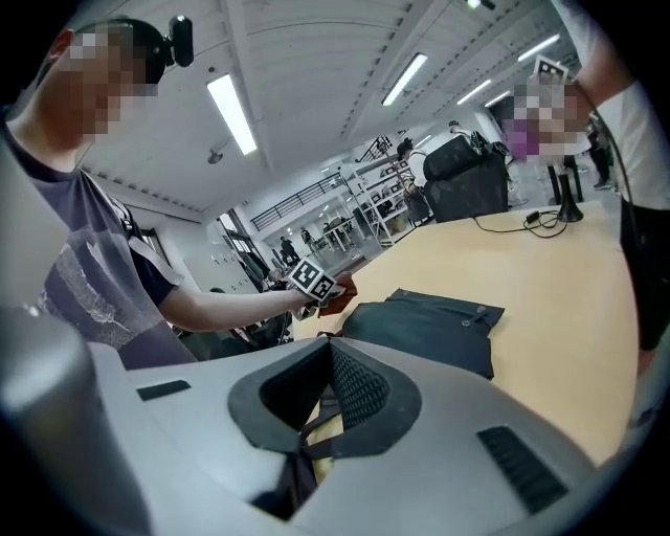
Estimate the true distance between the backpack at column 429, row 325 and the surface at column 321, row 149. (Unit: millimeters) 4204 mm
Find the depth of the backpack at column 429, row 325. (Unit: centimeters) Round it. 30 cm
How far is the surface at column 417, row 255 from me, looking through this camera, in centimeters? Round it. 66 cm
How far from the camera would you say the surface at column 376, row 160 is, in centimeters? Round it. 315 cm
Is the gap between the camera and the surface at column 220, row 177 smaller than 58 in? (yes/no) No
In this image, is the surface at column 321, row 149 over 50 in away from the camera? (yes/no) Yes
